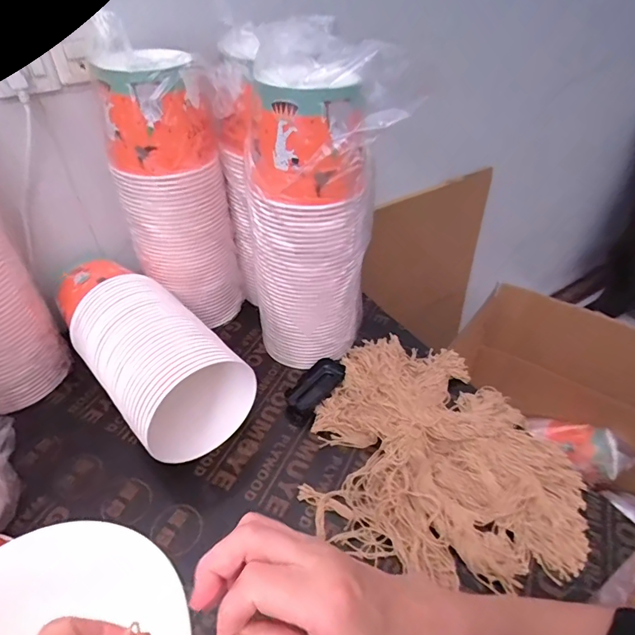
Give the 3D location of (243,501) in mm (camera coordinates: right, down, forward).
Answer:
(-97, 240, 577)

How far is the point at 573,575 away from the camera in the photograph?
50.8cm

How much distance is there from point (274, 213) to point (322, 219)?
64mm

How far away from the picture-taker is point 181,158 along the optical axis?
63.3 centimetres

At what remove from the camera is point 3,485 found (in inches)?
22.04

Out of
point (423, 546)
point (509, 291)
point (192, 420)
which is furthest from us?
point (509, 291)

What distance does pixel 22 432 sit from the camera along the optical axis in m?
0.66

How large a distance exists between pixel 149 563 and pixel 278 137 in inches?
17.67

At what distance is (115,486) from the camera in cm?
59.6

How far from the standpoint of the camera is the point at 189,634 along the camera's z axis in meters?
0.25

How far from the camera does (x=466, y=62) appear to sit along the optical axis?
80.9 cm

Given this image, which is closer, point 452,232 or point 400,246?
point 452,232

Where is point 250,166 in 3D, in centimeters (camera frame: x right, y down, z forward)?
(-8.9, -19.9, 58.0)

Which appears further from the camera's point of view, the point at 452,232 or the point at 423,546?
the point at 452,232

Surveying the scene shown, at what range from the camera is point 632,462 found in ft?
3.77

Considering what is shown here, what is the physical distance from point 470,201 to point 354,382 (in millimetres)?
861

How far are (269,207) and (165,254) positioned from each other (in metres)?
0.24

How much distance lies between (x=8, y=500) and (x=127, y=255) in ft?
1.40

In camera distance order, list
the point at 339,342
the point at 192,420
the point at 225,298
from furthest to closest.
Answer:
the point at 225,298 → the point at 339,342 → the point at 192,420

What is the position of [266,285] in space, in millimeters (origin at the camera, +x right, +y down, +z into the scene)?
(-77, -48, 664)

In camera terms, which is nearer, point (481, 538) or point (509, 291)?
point (481, 538)

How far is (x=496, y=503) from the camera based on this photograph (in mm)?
546

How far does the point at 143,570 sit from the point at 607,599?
0.74 meters
